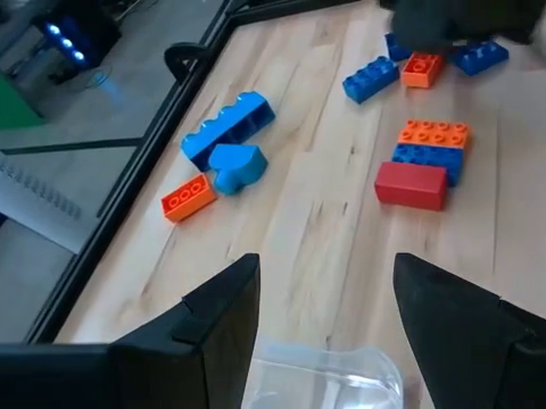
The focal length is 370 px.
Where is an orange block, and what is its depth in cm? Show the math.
Pixel: (193, 194)
Edge pixels: (164, 213), (210, 185)
Size in pixels = √((210 - 164)² + (213 - 185)²) = 54 px
Real size ≈ 6.6 cm
Depth = focal length · real size / size in pixels = 370 · 6.6 / 54 = 45.2 cm
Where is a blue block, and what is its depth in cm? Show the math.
Pixel: (245, 117)
Edge pixels: (189, 158), (265, 100)
Size in pixels = √((265 - 189)² + (158 - 100)²) = 96 px
Real size ≈ 12.4 cm
Depth = focal length · real size / size in pixels = 370 · 12.4 / 96 = 47.8 cm
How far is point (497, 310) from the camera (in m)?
0.069
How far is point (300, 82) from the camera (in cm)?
53.0
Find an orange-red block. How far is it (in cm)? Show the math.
Pixel: (423, 132)
Edge pixels: (403, 128), (467, 138)
Size in pixels = √((467 - 403)² + (138 - 128)²) = 65 px
Real size ≈ 6.3 cm
Depth = focal length · real size / size in pixels = 370 · 6.3 / 65 = 35.9 cm
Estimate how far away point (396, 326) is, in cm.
29.8
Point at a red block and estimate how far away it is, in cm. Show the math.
Pixel: (411, 185)
Edge pixels: (376, 181), (446, 189)
Size in pixels = √((446 - 376)² + (189 - 181)²) = 70 px
Real size ≈ 6.2 cm
Depth = focal length · real size / size in pixels = 370 · 6.2 / 70 = 32.8 cm
